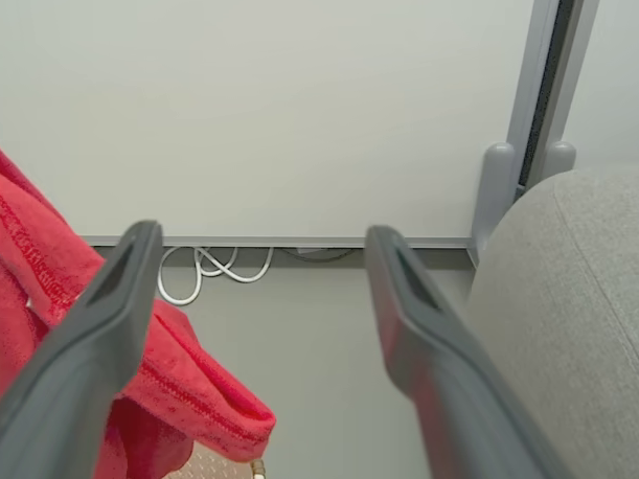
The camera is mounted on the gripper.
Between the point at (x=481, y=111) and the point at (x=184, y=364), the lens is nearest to the point at (x=184, y=364).
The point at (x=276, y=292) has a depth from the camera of 33 inches.
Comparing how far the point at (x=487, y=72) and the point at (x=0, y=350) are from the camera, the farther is the point at (x=487, y=72).
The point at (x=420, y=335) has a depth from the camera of 3 inches.
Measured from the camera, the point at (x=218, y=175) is 30 inches away.
